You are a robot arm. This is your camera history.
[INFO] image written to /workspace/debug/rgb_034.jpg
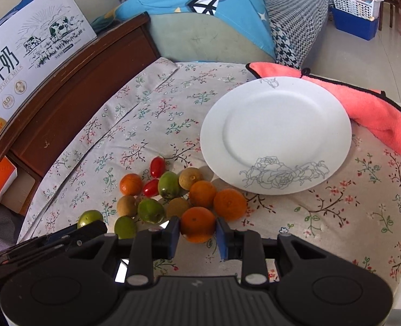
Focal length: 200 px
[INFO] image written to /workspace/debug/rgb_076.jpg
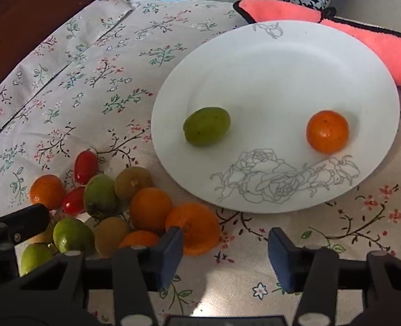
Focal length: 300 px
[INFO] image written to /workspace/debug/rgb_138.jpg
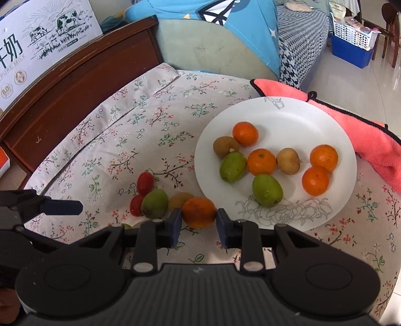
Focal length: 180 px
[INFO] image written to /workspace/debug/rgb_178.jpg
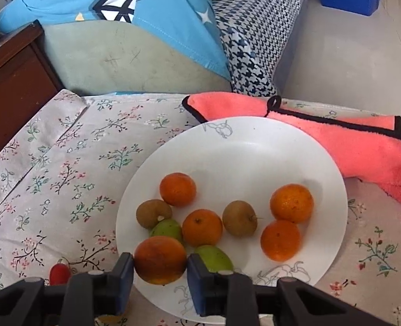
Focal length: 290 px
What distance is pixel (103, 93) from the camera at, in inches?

19.4

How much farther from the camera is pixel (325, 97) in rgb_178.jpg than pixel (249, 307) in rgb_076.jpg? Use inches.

26.8

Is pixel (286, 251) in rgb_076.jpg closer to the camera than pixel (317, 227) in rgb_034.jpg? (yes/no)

yes

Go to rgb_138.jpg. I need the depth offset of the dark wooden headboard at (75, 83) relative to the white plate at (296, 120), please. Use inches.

2.6

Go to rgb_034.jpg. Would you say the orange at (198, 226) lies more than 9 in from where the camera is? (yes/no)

no

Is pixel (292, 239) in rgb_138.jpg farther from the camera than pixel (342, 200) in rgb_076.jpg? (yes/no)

no

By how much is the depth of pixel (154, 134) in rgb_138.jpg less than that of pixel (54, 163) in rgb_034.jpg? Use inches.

1.9

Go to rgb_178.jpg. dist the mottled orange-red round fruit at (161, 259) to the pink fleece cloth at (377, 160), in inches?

7.8

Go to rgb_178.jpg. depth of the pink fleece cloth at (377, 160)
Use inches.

8.5

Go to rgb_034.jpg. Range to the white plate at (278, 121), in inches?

10.0

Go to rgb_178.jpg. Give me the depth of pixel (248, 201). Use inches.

9.8

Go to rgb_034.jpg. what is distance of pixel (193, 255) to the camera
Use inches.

7.6

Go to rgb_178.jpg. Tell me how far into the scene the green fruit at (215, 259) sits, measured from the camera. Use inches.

7.6

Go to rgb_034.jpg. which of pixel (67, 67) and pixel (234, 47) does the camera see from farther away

pixel (234, 47)

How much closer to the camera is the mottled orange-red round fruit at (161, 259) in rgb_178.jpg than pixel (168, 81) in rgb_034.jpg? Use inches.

12.9

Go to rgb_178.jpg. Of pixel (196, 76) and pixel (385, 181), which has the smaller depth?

pixel (385, 181)

